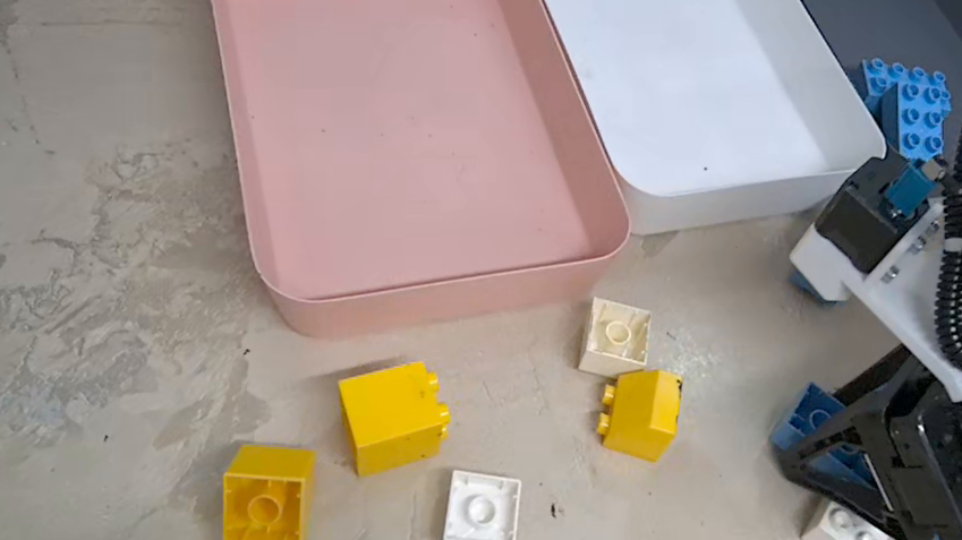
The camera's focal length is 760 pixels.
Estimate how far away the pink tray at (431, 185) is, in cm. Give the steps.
Physical size ≈ 19.1 cm
Edge pixels: (233, 128), (571, 72)
Size in pixels = sqrt((571 - 233)^2 + (128 - 72)^2) = 343 px
Distance from the camera = focal length * physical size / size in pixels = 760 * 19.1 / 343 = 42.3 cm
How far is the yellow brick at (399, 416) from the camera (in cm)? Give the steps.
Physical size ≈ 4.2 cm
Edge pixels: (348, 429), (445, 405)
Size in pixels = sqrt((445 - 348)^2 + (429 - 405)^2) = 100 px
Distance from the camera = focal length * physical size / size in pixels = 760 * 4.2 / 100 = 31.9 cm
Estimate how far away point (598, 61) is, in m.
0.508
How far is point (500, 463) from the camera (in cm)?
36.7
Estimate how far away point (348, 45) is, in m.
0.465
